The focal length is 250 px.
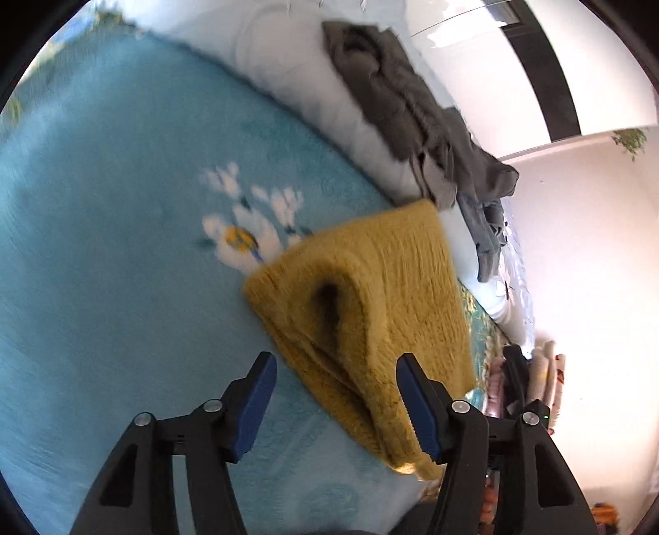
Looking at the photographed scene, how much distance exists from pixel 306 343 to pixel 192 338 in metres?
0.072

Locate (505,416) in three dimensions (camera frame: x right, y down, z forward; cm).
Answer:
(39.4, 29.2, 43.5)

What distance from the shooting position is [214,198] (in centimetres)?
15.4

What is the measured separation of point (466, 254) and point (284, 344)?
1.118 ft

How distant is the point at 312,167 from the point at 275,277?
126 mm

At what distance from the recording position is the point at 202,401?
0.423 ft

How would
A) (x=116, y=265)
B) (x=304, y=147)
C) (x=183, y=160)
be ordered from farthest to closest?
1. (x=304, y=147)
2. (x=183, y=160)
3. (x=116, y=265)

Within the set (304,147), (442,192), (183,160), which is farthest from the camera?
(442,192)

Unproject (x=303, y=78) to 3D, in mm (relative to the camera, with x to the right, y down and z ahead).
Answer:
(-29, -198, 176)

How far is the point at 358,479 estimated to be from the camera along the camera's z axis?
0.200 m

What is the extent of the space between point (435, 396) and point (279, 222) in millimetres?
161

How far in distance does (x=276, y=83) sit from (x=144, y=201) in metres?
0.155

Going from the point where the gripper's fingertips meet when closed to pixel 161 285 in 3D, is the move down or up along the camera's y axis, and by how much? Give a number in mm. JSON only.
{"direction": "up", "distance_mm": 37}

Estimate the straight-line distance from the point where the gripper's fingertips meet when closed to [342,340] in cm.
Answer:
2.8

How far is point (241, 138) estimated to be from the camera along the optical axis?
172 millimetres

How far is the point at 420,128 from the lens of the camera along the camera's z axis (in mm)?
257

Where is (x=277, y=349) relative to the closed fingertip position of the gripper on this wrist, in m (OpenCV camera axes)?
(-0.039, 0.007, 0.040)

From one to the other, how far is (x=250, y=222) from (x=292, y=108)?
0.428 feet

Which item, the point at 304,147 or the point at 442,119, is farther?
the point at 442,119

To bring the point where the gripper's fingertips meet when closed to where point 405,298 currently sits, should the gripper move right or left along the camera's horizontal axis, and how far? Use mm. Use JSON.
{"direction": "right", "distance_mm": 62}

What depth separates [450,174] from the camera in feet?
1.064

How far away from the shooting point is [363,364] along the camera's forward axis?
0.513ft

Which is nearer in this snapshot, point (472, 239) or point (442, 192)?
point (442, 192)

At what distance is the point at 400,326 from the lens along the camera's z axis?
0.211 m

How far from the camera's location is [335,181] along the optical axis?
0.239m

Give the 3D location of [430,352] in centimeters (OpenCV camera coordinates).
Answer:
(9.7, 6.3, 23.9)
